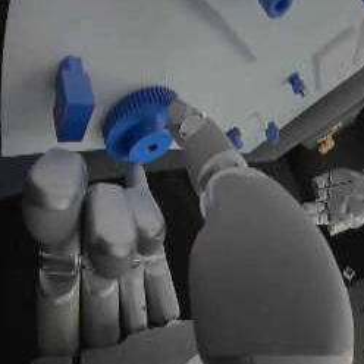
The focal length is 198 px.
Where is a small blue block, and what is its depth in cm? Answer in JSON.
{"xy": [72, 97], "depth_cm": 6.5}
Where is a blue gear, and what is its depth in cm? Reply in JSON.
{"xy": [138, 126], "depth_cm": 12.0}
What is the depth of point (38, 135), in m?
0.100
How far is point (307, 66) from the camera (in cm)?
16.4
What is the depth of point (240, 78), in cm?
14.6
